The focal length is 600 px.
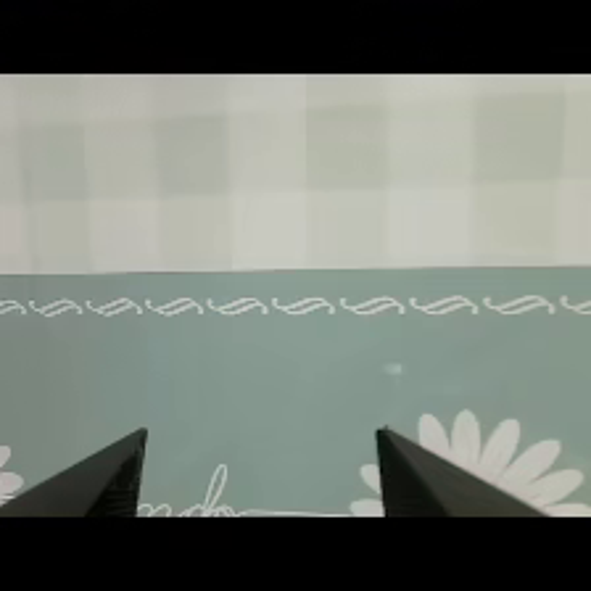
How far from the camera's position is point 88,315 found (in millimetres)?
343

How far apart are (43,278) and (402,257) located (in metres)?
0.20

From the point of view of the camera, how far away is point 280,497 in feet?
1.11

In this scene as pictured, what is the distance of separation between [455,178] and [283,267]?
0.10 m

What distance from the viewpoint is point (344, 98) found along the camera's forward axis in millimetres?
300

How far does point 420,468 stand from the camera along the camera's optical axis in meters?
0.16

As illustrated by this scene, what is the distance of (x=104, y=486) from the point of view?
6.01 inches

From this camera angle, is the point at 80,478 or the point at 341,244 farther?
the point at 341,244

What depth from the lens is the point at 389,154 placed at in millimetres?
300

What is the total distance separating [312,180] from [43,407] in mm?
202

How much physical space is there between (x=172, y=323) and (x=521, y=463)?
0.20 metres

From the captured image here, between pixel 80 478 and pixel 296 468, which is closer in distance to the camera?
pixel 80 478

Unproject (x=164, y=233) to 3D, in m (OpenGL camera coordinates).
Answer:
(-0.049, 0.052, -0.327)

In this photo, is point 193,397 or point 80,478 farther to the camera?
point 193,397

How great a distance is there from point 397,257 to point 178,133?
0.13 metres

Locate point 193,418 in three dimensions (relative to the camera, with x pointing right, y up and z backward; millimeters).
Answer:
(-35, -50, -341)

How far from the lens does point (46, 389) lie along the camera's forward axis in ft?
1.16

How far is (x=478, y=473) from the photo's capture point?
1.037 ft

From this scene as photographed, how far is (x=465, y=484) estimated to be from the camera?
0.490ft

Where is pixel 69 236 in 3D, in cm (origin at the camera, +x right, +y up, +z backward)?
(-10.4, 5.2, -33.7)

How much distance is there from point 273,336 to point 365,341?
4.9 cm
